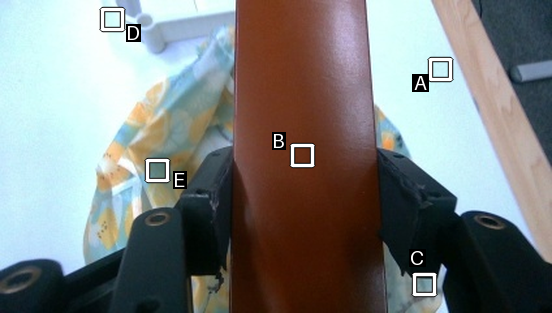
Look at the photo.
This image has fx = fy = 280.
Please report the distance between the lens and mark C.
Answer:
19.2 cm.
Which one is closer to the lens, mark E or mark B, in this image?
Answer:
Mark B.
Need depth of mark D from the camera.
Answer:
27.2 cm.
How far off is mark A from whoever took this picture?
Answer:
32.1 cm.
